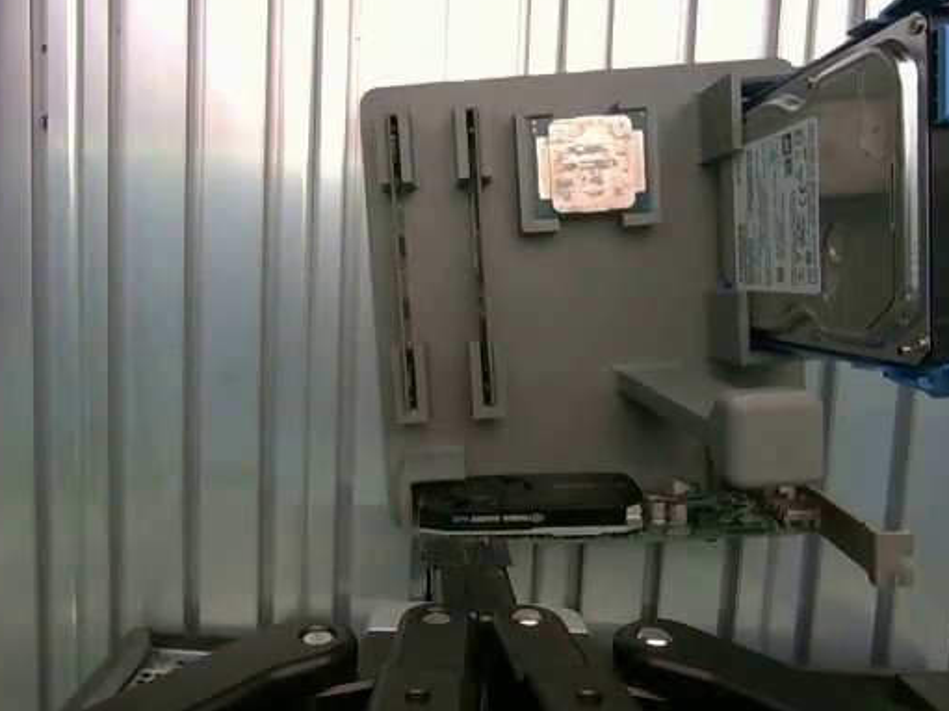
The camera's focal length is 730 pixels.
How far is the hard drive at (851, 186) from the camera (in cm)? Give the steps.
True size: about 10.1 cm
Endpoints: (846, 48), (859, 359)
Size in the image = sqrt((859 - 846)^2 + (359 - 48)^2) = 311 px
Depth = focal length * true size / size in the image = 730 * 10.1 / 311 = 23.7 cm
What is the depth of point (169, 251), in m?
0.366
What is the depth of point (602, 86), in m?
0.346
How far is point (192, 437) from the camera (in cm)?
37.3
